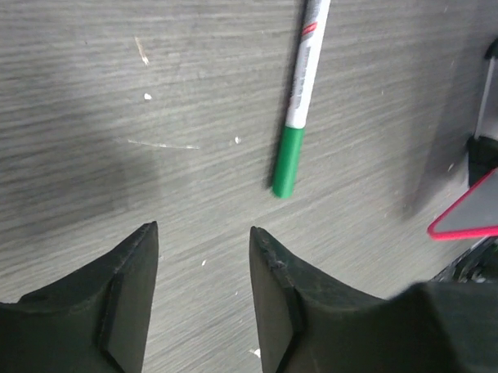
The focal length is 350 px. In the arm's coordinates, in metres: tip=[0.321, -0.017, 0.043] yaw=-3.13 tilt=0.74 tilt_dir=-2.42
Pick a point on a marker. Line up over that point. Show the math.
Marker: at (303, 85)
Going straight down, the gripper lands at: (167, 205)
Error right in the picture: about 0.081 m
Error up in the picture: about 0.052 m
Picture right, in the arm's axes = (cos(yaw), sin(yaw)) = (cos(-3.13), sin(-3.13)) = (-1.000, -0.012)
Picture up, in the arm's axes = (-sin(yaw), cos(yaw)) = (0.012, -1.000)
Move = error right * picture right + error up * picture up = 0.081 * (-1.000, -0.012) + 0.052 * (0.012, -1.000) = (-0.080, -0.053) m
Goal = tip + move = (0.321, -0.017) + (-0.080, -0.053) = (0.241, -0.070) m
Distance to move = sqrt((-0.080)^2 + (-0.053)^2) = 0.096 m
Lined up before moving (within 0.02 m)? 0.096 >= 0.02, so no
